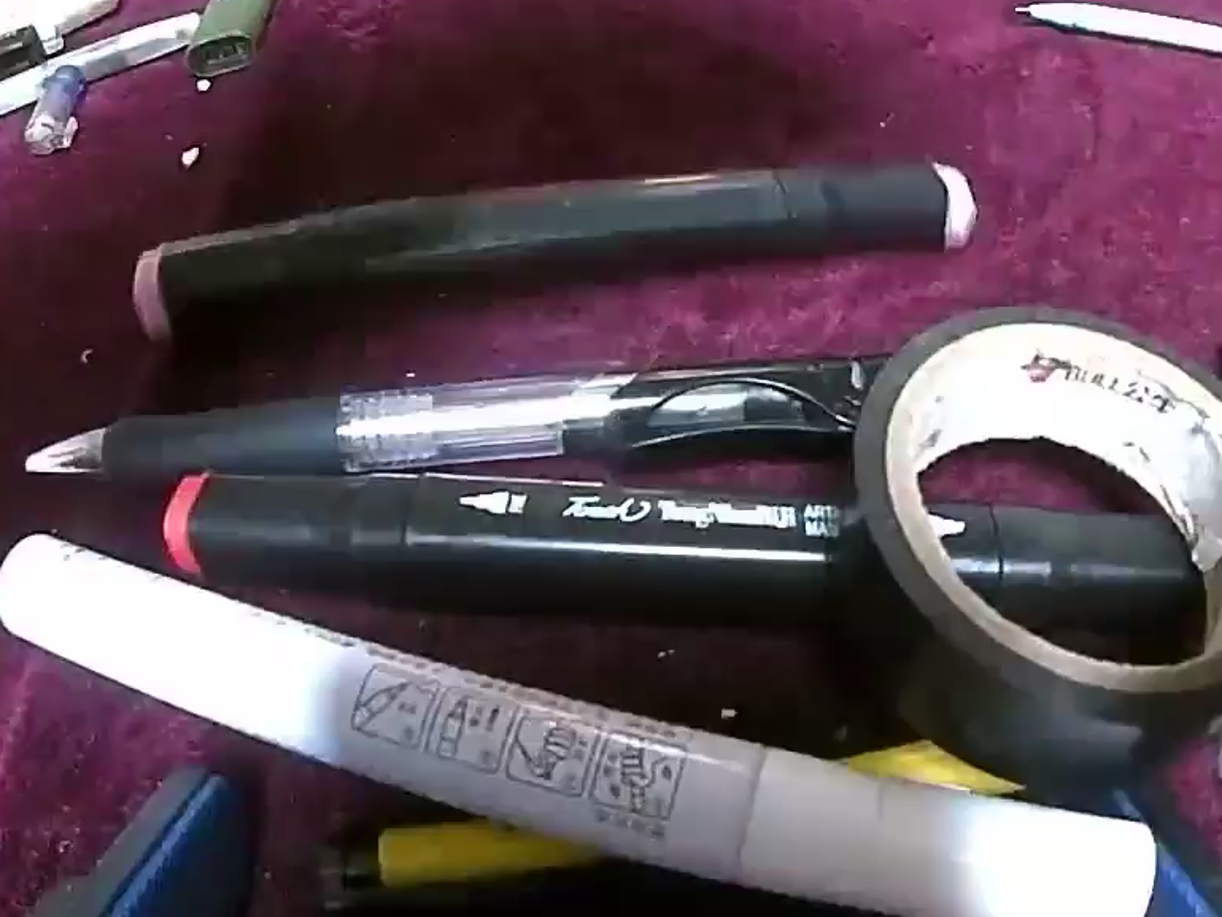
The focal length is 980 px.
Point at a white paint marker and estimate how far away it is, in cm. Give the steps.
Location: (576, 744)
Edges: (547, 834), (582, 703)
Apparent size = √((582 − 547)² + (834 − 703)²) = 136 px
True size ≈ 1.4 cm
Distance = focal length × true size / apparent size = 980 × 1.4 / 136 = 10.1 cm
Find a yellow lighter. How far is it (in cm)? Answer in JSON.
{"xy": [464, 855], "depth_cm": 10.2}
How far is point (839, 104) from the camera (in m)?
0.200
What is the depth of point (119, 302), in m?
0.165
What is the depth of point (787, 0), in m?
0.230
